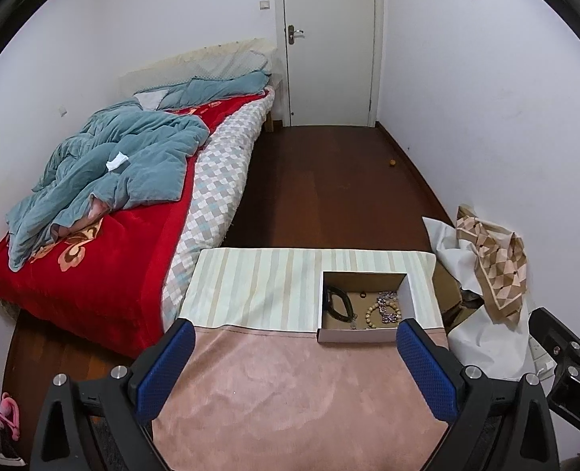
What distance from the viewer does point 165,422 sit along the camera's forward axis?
0.310 metres

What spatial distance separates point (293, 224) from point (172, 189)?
73.8cm

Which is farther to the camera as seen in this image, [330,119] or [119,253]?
[330,119]

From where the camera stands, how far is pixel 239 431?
0.314m

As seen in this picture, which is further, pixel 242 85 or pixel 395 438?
pixel 242 85

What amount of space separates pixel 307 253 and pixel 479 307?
705 millimetres

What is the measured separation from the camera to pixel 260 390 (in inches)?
14.57

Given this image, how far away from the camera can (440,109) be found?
3.590 ft

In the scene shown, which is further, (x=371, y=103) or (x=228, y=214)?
(x=371, y=103)

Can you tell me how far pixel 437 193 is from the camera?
1315mm

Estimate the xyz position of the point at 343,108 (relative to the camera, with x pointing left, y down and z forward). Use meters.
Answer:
(-0.522, -1.263, 2.150)

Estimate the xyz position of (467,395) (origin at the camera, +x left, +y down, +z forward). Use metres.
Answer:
(-0.060, 0.053, 0.053)

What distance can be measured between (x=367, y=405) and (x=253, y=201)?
127.9 cm

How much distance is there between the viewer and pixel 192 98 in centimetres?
162.4

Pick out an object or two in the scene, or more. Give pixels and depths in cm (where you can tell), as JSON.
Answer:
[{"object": "patterned scarf", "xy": [493, 257], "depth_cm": 70.2}, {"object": "black band", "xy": [337, 302]}, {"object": "closed door", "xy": [329, 49], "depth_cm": 171.2}, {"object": "bed", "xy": [105, 201], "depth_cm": 64.1}, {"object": "cloth-covered table", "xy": [293, 385], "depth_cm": 37.6}, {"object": "wooden bead bracelet", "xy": [377, 317]}]

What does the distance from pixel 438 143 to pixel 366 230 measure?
0.727m

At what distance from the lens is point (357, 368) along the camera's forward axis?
1.276 feet

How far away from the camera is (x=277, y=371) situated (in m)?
0.395
